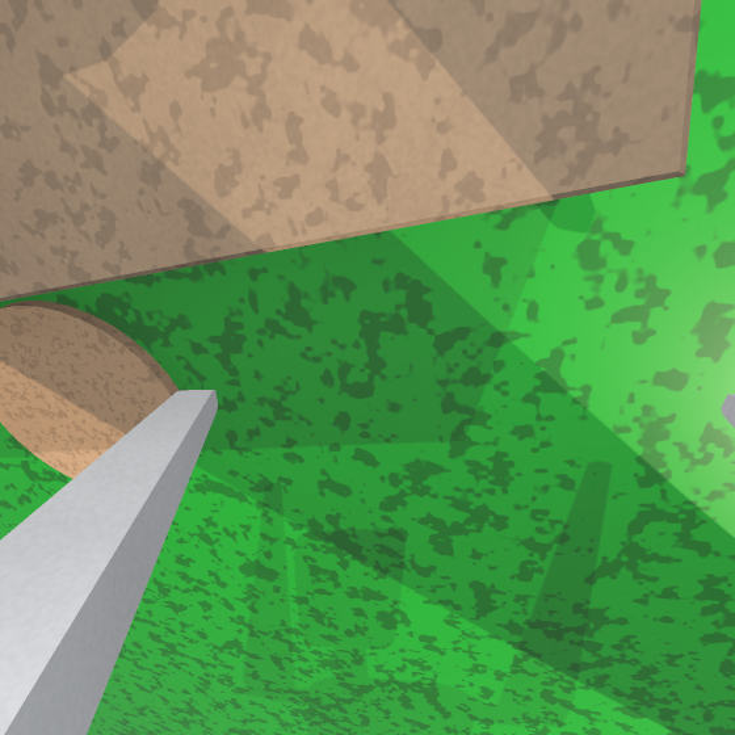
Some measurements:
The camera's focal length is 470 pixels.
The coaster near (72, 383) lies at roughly 162 millimeters from the camera.
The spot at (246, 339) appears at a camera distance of 140 millimeters.
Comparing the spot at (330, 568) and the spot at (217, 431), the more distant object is the spot at (330, 568).
